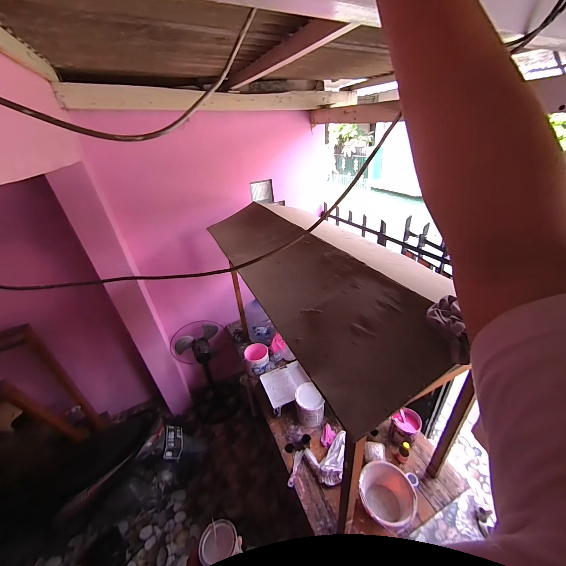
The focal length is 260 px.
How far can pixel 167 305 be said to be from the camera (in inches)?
87.56

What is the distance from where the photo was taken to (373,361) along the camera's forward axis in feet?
2.112

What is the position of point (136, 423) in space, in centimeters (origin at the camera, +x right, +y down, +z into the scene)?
(-101.8, 97.0, 177.8)

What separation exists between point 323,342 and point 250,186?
1.722m

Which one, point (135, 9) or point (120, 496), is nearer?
point (135, 9)

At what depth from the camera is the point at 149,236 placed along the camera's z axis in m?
1.892

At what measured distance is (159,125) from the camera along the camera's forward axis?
1636 millimetres

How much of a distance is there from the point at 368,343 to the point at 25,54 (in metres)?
1.555

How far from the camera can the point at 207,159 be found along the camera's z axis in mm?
1904

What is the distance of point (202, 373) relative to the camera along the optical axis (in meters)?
2.562

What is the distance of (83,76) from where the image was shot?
1.338 metres

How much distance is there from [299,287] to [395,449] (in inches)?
46.96

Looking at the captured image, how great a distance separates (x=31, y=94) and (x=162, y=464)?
221.9 cm

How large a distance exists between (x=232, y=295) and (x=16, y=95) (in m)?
1.850

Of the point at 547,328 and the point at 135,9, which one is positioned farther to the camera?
the point at 135,9

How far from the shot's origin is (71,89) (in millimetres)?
1331

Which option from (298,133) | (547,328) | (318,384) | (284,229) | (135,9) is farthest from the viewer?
(298,133)

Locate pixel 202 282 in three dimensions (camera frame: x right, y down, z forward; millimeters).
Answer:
(-730, -6, 2335)

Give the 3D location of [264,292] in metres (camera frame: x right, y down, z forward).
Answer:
(-0.075, 0.040, 1.019)

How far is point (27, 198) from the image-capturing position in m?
1.390

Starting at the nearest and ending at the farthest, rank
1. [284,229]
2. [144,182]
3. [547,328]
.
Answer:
[547,328]
[284,229]
[144,182]

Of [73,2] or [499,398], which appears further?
[73,2]

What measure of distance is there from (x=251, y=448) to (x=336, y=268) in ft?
6.688
